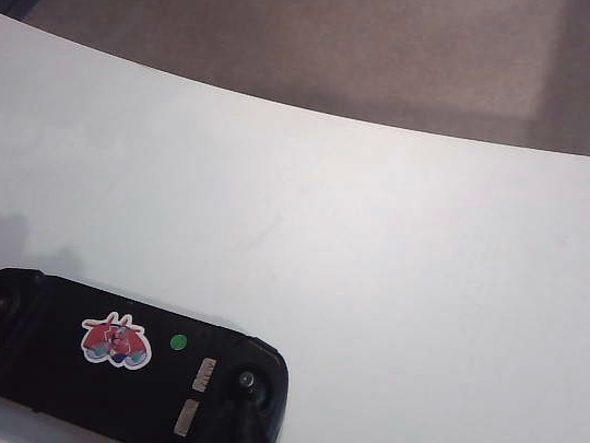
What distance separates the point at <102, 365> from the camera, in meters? approximately 0.300 m
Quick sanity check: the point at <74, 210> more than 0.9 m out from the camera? no
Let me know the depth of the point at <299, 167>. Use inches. approximately 15.6 in
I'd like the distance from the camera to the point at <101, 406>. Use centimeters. approximately 28.7 cm
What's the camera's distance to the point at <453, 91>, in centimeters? approximately 145.7 cm
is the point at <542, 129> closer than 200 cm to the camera yes
